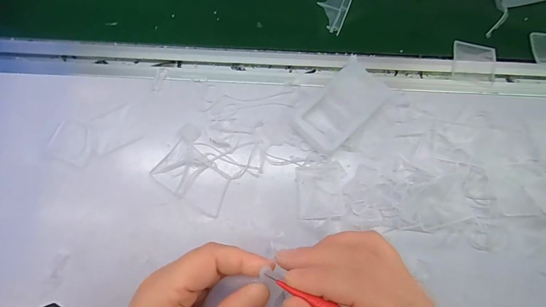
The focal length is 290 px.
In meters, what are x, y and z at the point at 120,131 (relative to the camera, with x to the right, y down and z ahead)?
(-0.159, -0.023, 0.301)

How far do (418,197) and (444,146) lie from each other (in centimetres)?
6.5

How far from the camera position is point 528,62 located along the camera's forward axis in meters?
0.324

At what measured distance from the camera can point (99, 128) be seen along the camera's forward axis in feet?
0.994

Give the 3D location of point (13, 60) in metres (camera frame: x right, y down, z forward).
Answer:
(-0.303, -0.109, 0.336)

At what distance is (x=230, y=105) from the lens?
0.306 meters

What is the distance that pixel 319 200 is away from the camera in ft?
0.918

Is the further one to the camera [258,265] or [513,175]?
[513,175]

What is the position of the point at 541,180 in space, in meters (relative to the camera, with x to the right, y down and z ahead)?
(0.266, 0.027, 0.285)

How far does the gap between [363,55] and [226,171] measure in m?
0.203

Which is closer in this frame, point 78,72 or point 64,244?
point 64,244

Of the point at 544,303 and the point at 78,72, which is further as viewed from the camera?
the point at 78,72

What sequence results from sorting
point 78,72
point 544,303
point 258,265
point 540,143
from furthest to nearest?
point 78,72 → point 540,143 → point 544,303 → point 258,265

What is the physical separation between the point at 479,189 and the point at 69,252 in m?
0.402

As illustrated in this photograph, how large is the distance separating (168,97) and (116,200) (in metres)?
0.117

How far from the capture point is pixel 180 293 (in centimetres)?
15.4

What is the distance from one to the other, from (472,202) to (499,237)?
3.8cm

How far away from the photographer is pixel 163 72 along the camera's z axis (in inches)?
12.58

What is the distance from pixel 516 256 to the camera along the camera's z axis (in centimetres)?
26.8

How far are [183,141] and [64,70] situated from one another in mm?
168

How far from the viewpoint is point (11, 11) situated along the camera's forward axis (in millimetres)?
832

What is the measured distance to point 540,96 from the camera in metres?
0.310

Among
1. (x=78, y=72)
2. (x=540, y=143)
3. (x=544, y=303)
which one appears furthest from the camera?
(x=78, y=72)
